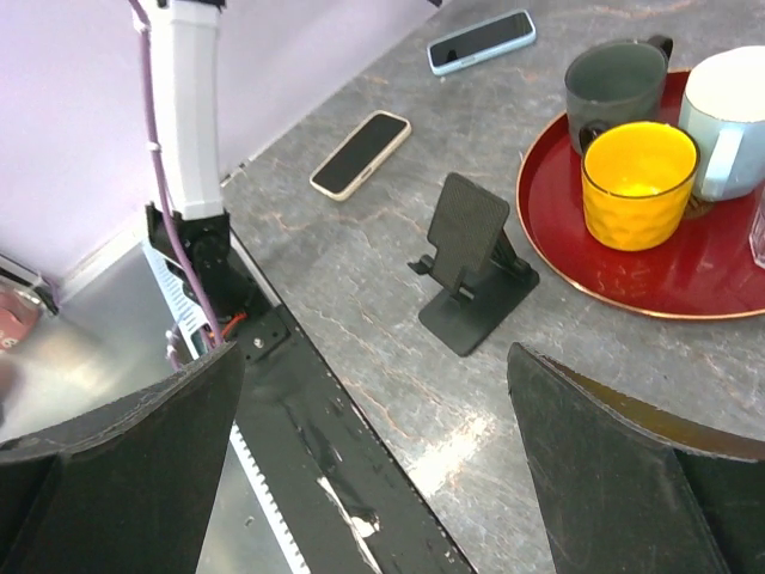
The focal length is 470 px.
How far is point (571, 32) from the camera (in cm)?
63.2
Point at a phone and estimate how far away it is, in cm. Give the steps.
Location: (367, 146)
Endpoints: (322, 192), (397, 116)
Size in pixels = √((397 - 322)² + (192 - 116)²) = 107 px
Actual size ≈ 15.3 cm
Depth = focal length · actual size / size in pixels = 470 · 15.3 / 107 = 67.2 cm
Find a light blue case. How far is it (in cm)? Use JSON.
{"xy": [514, 44], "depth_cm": 65.1}
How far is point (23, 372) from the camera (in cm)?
68.2
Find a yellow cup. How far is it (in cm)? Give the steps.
Location: (638, 164)
Endpoints: (639, 122), (642, 249)
Size in pixels = √((642 - 639)² + (249 - 122)²) = 127 px
Actual size ≈ 11.2 cm
Depth = focal length · actual size / size in pixels = 470 · 11.2 / 127 = 41.4 cm
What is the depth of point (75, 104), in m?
0.640
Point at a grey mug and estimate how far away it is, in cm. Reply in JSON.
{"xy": [614, 80], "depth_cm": 48.6}
